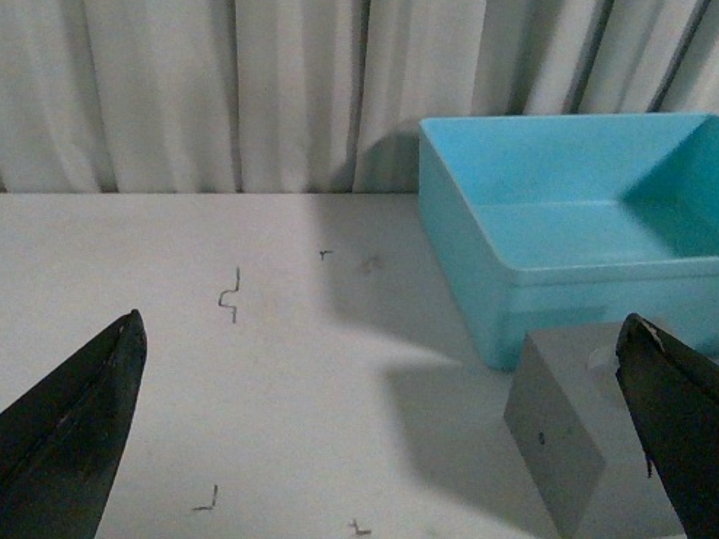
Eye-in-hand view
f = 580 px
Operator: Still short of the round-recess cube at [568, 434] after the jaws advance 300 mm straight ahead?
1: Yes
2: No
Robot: 2
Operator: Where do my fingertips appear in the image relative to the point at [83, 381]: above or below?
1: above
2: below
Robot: 1
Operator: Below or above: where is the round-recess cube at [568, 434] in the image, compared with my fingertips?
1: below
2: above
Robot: 1
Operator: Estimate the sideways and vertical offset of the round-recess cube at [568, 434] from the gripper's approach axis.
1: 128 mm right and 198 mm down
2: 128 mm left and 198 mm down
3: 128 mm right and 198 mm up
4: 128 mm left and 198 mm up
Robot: 1
